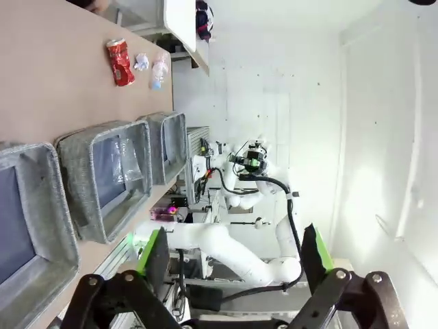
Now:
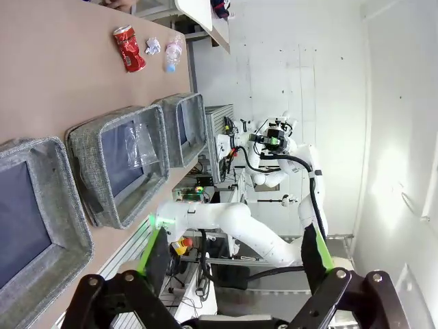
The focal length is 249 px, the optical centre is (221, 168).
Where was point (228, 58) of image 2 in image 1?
[207, 80]
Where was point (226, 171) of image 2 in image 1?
[201, 192]
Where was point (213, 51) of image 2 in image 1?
[192, 72]
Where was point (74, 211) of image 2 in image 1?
[62, 222]
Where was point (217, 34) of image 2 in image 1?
[198, 55]
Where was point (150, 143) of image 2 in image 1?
[135, 159]
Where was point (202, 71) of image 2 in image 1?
[180, 92]
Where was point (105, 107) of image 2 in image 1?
[94, 119]
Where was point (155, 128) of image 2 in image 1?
[140, 144]
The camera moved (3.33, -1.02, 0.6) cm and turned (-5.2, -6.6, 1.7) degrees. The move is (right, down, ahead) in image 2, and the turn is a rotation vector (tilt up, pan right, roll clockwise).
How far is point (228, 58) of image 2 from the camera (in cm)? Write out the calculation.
Same point in image 1: (207, 80)
Lens distortion: too large to triangulate
Estimated depth ~ 346.4 cm
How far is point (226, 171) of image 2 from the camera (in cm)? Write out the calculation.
Same point in image 1: (201, 192)
Lens distortion: small
Corrected for the turn = (201, 192) rotated by (5.2, 6.6, -1.7) degrees = (230, 169)
Disparity in x = 230 - 226 = 4 px, too small to triangulate
Estimated depth ~ 234.1 cm
